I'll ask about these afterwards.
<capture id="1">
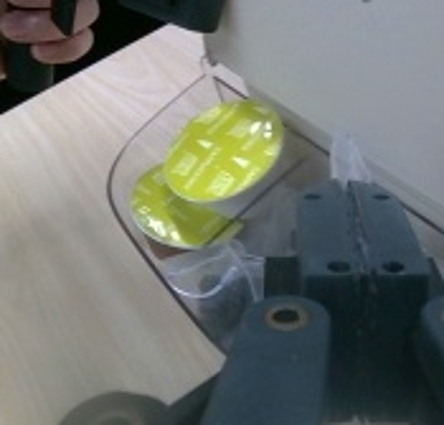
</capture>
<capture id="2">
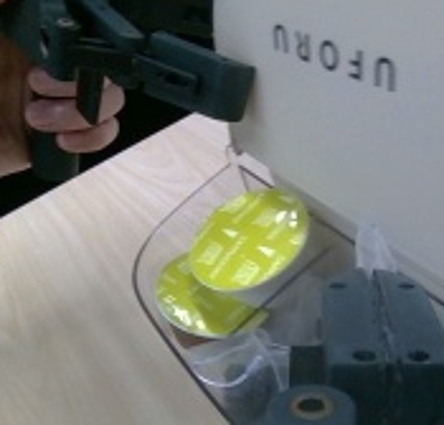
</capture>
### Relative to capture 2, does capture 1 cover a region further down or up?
down

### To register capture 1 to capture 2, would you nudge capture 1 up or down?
down

